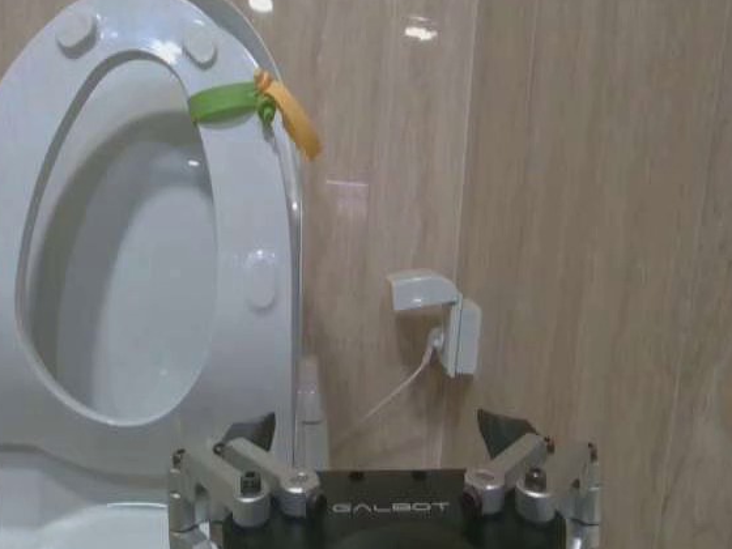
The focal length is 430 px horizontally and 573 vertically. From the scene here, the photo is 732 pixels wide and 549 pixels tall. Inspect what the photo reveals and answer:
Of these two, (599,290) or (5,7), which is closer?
(599,290)

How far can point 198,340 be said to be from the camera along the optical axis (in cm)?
53.3

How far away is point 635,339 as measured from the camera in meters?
0.408

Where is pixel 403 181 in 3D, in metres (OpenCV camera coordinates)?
(0.072, -0.134, 0.828)

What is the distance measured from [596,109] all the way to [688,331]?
0.750 ft

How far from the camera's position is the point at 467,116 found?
32.76 inches

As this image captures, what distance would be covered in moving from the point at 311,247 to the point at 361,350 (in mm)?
183

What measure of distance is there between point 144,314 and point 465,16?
69.0 centimetres

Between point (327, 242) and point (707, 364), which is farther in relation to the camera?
point (327, 242)

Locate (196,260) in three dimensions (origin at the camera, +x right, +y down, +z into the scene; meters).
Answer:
(-0.215, -0.013, 0.539)

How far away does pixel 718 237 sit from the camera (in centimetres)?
32.9

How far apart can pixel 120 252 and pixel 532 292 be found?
1.827 ft

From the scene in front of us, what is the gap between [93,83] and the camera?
0.470 metres

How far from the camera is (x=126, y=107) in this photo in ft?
1.654

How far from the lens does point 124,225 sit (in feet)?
1.743

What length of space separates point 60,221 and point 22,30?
1.714 ft

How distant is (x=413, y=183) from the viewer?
82.9 cm

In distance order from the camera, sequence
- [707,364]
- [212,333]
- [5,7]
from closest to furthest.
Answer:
1. [707,364]
2. [212,333]
3. [5,7]

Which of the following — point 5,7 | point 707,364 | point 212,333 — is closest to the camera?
point 707,364

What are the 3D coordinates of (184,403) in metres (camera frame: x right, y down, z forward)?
(-0.184, 0.099, 0.427)

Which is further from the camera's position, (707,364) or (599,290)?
(599,290)

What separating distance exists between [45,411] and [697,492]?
61.1cm

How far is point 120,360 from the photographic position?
20.48 inches
